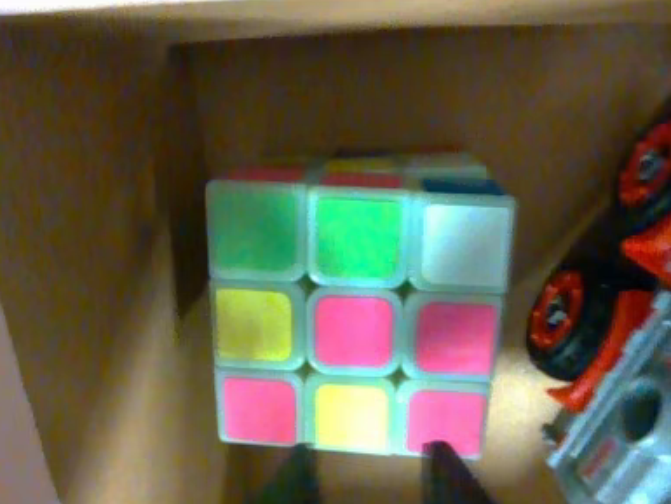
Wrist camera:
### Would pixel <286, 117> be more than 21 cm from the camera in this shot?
no

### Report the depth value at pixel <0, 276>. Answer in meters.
approximately 0.080 m

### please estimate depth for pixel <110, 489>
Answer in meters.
approximately 0.107 m

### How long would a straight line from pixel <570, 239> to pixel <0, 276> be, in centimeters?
approximately 13.7 cm

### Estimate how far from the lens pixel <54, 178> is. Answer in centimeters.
approximately 9.3 cm

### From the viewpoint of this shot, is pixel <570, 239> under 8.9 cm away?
no

